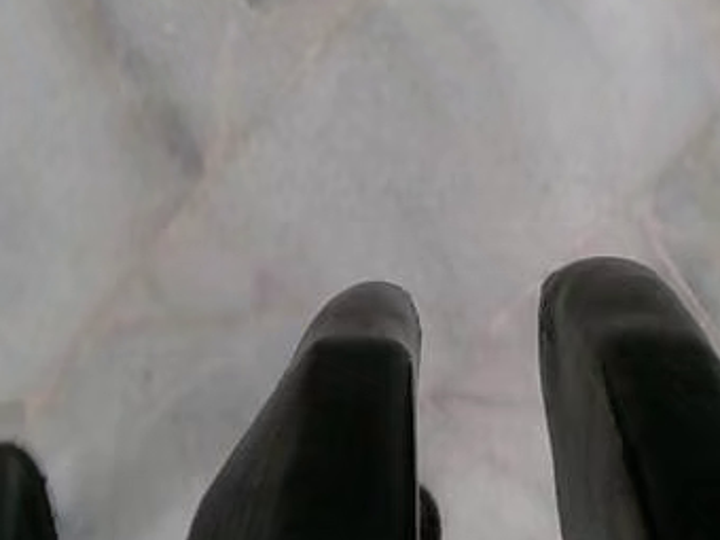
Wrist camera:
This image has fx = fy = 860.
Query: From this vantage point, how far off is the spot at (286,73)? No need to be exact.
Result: 68 centimeters
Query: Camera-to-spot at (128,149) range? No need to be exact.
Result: 69 centimeters
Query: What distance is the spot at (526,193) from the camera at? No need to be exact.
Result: 66 centimeters
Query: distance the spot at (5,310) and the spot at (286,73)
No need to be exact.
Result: 29 centimeters
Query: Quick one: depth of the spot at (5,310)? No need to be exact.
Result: 69 centimeters
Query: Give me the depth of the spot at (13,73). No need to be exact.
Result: 70 centimeters
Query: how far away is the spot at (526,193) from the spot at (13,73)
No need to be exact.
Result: 42 centimeters
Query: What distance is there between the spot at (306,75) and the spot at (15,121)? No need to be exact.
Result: 24 centimeters
